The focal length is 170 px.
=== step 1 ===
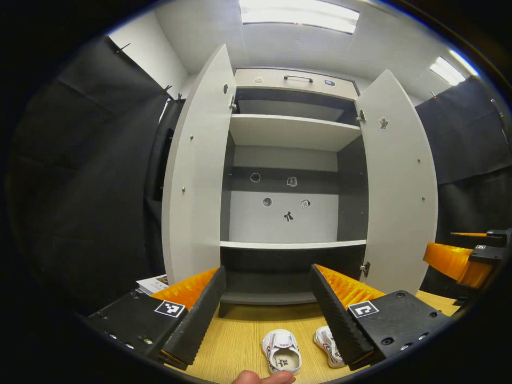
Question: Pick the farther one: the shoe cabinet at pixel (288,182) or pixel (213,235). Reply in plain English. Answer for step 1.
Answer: Farther: the shoe cabinet at pixel (288,182)

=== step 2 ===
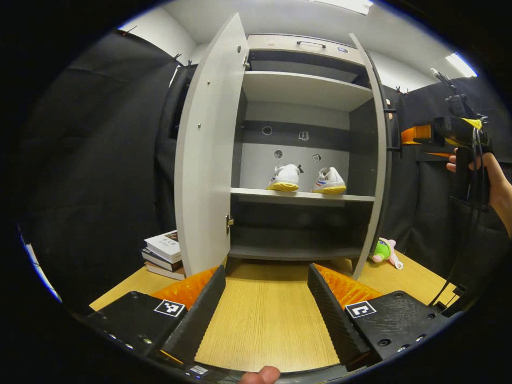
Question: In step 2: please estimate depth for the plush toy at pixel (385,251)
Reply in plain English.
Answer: Somewhere near 0.520 m.

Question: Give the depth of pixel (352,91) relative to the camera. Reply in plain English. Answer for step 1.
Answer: 0.536 m, roughly.

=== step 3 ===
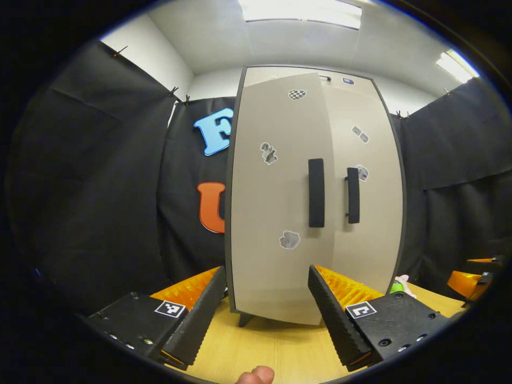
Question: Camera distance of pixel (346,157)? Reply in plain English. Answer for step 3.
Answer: It's about 0.352 m away.

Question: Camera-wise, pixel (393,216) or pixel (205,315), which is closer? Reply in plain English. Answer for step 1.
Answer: Pixel (205,315), by the look of it.

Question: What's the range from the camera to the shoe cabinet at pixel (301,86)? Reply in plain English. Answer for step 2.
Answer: The camera is 0.501 m from the shoe cabinet at pixel (301,86).

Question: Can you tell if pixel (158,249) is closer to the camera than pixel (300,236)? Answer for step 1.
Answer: No.

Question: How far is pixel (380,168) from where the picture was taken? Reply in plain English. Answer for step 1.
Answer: I'd estimate 0.408 m.

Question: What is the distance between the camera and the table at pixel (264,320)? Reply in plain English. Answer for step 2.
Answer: Estimated at 0.327 m.

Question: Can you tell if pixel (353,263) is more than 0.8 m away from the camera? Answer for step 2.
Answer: No.

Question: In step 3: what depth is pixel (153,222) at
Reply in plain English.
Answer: Somewhere near 0.848 m.

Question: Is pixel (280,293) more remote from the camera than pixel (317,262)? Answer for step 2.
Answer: No.

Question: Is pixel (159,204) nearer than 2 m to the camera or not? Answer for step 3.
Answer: Yes.

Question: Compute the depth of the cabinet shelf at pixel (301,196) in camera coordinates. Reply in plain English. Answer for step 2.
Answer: It's about 0.464 m away.

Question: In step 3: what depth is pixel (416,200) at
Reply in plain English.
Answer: Roughly 0.678 m from the viewpoint.

